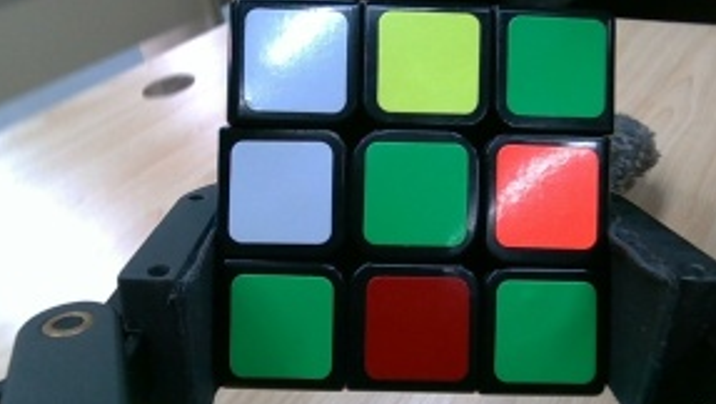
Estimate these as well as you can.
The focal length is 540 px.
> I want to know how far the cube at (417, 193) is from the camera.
8.3 centimetres
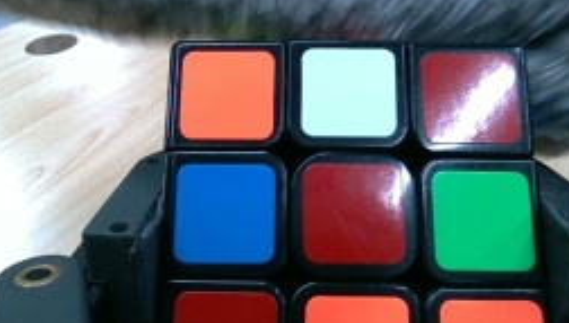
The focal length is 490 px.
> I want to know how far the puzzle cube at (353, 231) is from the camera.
7.9 centimetres
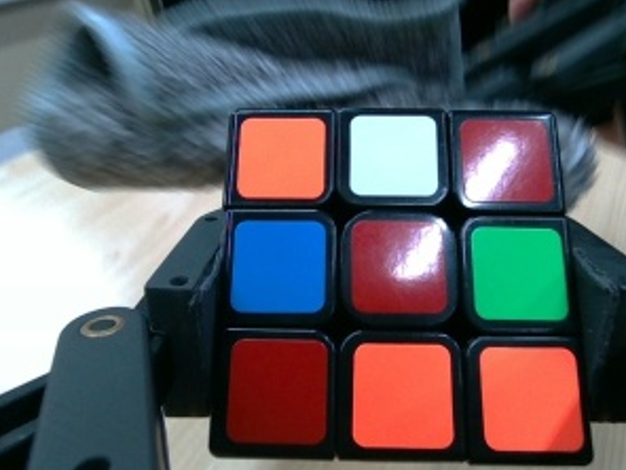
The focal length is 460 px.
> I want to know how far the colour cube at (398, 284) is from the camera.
7.8 centimetres
